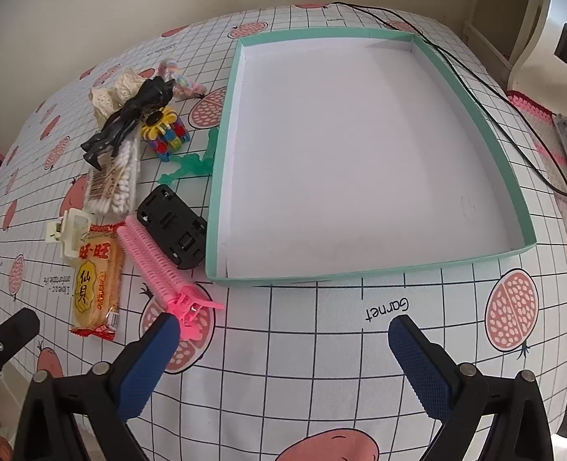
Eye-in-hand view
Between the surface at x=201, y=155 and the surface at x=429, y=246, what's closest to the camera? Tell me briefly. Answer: The surface at x=429, y=246, I think.
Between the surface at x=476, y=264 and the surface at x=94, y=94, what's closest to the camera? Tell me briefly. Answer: The surface at x=476, y=264, I think.
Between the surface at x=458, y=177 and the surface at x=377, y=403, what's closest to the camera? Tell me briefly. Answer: The surface at x=377, y=403, I think.
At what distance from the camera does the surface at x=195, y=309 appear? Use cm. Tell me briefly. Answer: Approximately 14.6 cm.
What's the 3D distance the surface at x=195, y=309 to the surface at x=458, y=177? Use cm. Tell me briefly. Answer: 21.7 cm or so.
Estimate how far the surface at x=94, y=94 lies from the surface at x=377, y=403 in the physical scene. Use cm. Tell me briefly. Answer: I'd say 38.3 cm.
